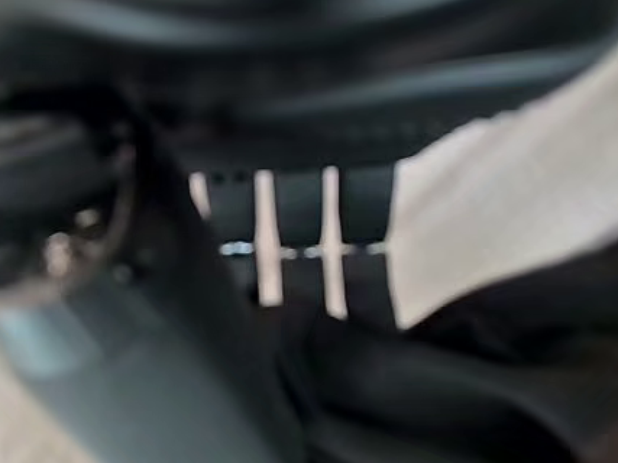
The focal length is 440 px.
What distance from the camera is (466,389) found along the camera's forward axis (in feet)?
0.401

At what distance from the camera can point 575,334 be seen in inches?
5.42

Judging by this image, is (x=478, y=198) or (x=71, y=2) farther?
(x=478, y=198)

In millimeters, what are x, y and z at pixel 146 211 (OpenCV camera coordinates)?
(-26, -3, 69)

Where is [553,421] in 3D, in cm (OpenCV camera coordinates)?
(6.6, 5.1, 12.0)

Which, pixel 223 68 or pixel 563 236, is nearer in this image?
pixel 223 68

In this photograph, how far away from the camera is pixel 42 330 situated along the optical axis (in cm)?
6.6

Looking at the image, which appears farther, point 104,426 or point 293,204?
point 293,204

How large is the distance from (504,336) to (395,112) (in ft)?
0.323

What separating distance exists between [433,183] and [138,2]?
748 mm

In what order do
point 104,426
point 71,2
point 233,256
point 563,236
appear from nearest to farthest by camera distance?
point 71,2
point 104,426
point 233,256
point 563,236

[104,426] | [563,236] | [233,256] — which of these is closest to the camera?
[104,426]

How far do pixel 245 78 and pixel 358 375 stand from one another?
0.090 metres

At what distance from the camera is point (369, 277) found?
13.5cm

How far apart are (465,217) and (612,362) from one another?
23.60 inches

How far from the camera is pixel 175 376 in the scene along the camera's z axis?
0.076 m

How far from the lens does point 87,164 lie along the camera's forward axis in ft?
0.213

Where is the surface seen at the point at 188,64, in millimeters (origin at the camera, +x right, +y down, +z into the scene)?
(-17, -23, 60)

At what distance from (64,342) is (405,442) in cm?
9.1

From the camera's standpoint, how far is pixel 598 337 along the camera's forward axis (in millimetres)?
136

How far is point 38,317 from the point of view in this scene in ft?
0.214

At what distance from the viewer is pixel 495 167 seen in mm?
700

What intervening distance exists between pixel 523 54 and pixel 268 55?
0.115 ft
